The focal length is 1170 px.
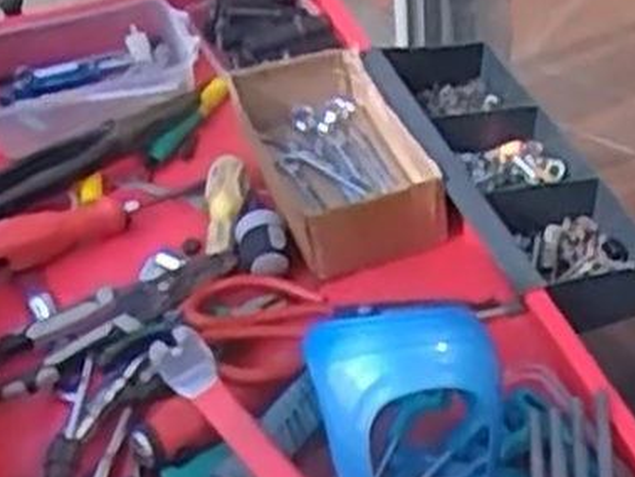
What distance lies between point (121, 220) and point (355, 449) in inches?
11.94

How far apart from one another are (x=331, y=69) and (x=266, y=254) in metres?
0.20

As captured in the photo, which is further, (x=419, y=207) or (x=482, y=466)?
(x=419, y=207)

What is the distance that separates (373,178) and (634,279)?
0.788ft

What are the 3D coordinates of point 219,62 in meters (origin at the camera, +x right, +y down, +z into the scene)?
(-0.085, -0.152, 1.019)

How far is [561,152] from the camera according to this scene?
90.0cm

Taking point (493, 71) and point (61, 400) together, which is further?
point (493, 71)

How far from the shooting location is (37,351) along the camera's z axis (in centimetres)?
79.0

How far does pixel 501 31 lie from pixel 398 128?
0.42 meters

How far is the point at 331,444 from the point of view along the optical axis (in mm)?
665

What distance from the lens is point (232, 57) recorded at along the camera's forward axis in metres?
1.01

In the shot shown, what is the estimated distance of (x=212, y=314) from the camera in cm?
77.1

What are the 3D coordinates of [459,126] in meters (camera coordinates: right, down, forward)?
(0.111, -0.087, 0.907)

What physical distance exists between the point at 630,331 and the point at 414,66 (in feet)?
2.13

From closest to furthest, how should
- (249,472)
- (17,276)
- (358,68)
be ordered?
(249,472) < (17,276) < (358,68)

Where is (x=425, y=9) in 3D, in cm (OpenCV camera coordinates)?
(12.9, -27.6, 138.5)

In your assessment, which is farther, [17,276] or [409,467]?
[17,276]

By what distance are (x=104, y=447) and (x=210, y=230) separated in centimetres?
19.1

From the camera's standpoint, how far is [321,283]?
819 mm

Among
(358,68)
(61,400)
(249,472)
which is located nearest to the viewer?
(249,472)

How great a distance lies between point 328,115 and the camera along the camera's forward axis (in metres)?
0.95

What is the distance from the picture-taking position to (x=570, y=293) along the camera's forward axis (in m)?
0.75

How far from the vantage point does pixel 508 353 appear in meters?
0.75
